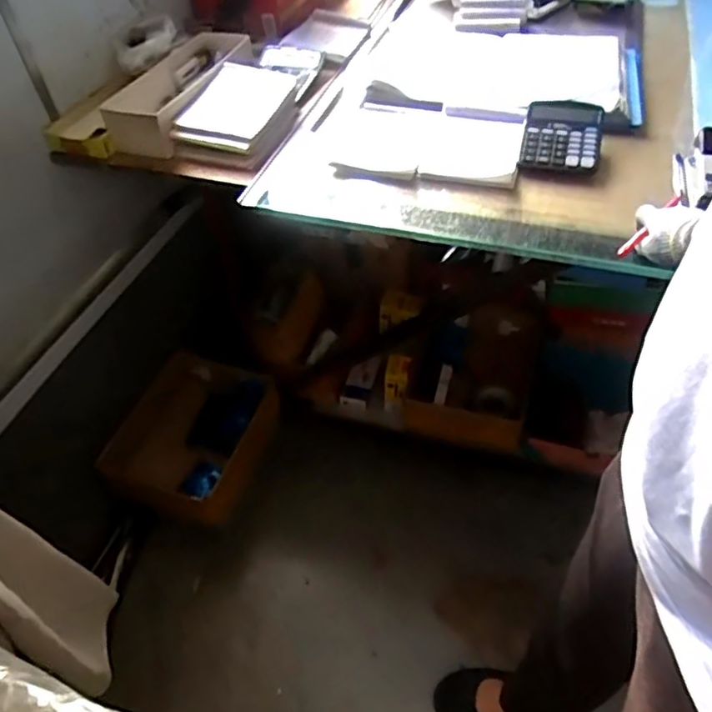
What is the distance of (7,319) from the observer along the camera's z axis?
1315 millimetres

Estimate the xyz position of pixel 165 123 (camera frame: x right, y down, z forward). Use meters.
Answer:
(-0.305, -0.372, 0.948)

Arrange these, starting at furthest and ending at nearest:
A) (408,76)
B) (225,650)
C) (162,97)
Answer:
(408,76) > (225,650) > (162,97)

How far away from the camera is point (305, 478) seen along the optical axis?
1.431 m

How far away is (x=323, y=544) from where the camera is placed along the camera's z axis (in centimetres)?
136.6

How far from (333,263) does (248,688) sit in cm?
93.9

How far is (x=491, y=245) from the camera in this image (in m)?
0.782

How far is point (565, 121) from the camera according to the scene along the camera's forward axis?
910mm

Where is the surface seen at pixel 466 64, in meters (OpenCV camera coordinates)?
(0.282, -0.743, 1.509)

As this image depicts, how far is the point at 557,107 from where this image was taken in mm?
923

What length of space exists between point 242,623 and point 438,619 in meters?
0.416

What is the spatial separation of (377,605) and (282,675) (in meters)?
0.239

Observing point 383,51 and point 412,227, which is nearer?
point 412,227

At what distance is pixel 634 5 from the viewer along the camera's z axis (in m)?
1.294

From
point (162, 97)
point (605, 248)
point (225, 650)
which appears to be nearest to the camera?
point (605, 248)

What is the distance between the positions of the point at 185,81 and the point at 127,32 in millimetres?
142

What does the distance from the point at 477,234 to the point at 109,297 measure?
0.812 meters

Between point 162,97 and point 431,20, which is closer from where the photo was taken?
point 162,97

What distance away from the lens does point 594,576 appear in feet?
2.273

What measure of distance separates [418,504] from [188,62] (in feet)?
3.488

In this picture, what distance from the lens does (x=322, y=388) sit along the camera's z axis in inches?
57.63

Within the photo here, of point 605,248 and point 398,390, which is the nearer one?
point 605,248

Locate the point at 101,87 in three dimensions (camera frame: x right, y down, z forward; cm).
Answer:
(-48.0, -50.5, 111.5)
